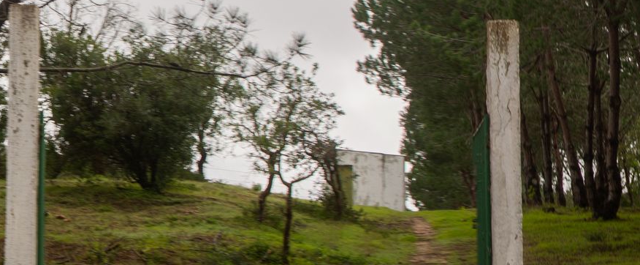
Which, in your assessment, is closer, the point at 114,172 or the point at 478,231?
the point at 478,231

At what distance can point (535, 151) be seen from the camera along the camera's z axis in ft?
165

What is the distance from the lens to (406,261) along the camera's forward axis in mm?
18464

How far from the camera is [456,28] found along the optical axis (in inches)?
1100

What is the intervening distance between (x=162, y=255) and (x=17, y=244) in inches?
264

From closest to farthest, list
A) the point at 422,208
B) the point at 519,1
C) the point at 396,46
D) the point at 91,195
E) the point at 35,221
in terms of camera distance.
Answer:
the point at 35,221
the point at 519,1
the point at 91,195
the point at 396,46
the point at 422,208

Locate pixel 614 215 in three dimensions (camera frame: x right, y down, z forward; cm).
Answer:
(692, 195, 2468)

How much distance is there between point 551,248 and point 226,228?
592 cm

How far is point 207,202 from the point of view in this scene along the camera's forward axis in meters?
22.4

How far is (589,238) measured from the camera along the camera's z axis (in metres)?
20.3

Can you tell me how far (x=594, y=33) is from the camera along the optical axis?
81.6 ft

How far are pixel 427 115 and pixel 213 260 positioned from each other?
81.1 feet

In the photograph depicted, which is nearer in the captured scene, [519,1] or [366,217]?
[519,1]

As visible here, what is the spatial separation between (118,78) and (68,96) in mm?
1151

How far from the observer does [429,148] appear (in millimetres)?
50732

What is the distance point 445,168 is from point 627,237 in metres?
32.9

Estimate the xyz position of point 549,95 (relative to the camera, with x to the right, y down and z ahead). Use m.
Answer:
(7.83, -1.26, 35.75)

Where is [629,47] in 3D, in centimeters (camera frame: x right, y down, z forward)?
(839, -229, 2856)

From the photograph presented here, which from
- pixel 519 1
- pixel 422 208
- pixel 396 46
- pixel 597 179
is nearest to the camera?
pixel 519 1

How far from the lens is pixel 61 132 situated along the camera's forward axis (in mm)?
22246

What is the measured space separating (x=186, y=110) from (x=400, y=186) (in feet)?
61.0

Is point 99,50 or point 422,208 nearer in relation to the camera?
point 99,50

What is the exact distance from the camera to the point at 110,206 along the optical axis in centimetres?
2092
